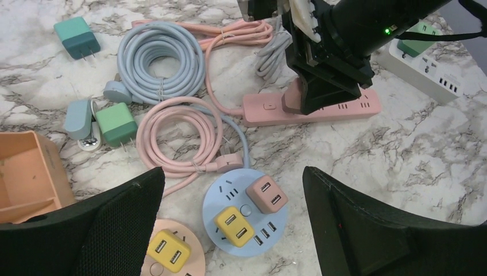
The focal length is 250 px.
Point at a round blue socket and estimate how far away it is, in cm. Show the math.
Pixel: (225, 194)
Endpoints: (217, 179), (268, 249)
Size in pixels = √((268 - 217)² + (249 - 179)²) = 87 px
Real size ≈ 10.6 cm
Depth = focal length · real size / size in pixels = 250 · 10.6 / 87 = 30.5 cm
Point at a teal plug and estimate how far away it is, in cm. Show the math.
Pixel: (75, 34)
Endpoints: (63, 45), (90, 30)
Size in pixels = √((90 - 63)² + (45 - 30)²) = 31 px
Real size ≈ 4.1 cm
Depth = focal length · real size / size in pixels = 250 · 4.1 / 31 = 33.1 cm
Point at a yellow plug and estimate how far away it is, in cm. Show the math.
Pixel: (232, 223)
Endpoints: (221, 211), (247, 242)
Size in pixels = √((247 - 221)² + (242 - 211)²) = 40 px
Real size ≈ 4.2 cm
Depth = focal length · real size / size in pixels = 250 · 4.2 / 40 = 26.2 cm
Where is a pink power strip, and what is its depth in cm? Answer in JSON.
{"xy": [264, 114], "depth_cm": 35.8}
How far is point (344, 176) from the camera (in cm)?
38.5
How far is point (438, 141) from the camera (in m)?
0.442
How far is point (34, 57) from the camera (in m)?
0.345
